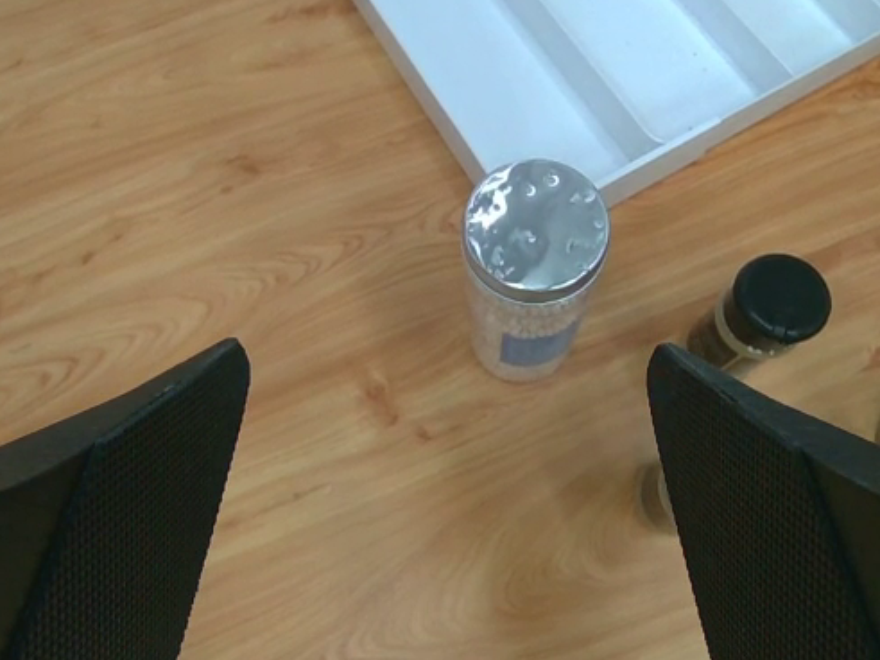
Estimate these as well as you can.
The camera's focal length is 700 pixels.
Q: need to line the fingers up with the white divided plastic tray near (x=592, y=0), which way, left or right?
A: Going by the photo, right.
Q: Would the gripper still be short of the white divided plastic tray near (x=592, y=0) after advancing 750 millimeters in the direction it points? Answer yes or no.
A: no
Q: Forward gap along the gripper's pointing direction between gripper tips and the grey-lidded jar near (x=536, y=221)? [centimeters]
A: 10.8 centimeters in the pointing direction.
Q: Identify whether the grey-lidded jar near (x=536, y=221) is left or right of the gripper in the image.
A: Hmm, right.
